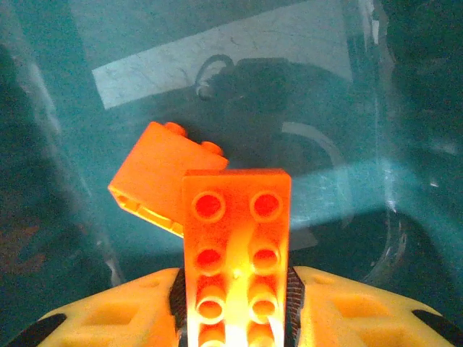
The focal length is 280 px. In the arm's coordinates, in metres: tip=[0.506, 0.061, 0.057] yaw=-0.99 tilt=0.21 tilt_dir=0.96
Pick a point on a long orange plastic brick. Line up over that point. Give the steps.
Long orange plastic brick: pixel (235, 231)
Spot straight below the gripper: (237, 280)
Error right in the image ~ 0.001 m
Error up in the image ~ 0.021 m
Image right, in the arm's axes = (cos(yaw), sin(yaw)) = (cos(-0.99), sin(-0.99)) = (0.549, -0.836)
Image up, in the arm's axes = (-sin(yaw), cos(yaw)) = (0.836, 0.549)
Move = error right * image right + error up * image up = 0.001 * (0.549, -0.836) + 0.021 * (0.836, 0.549) = (0.018, 0.011) m
New position = tip + move = (0.506, 0.061) + (0.018, 0.011) = (0.524, 0.072) m
Length of the move = sqrt(0.018**2 + 0.011**2) = 0.021 m
Already lined up (within 0.02 m)? 0.021 >= 0.02, so no
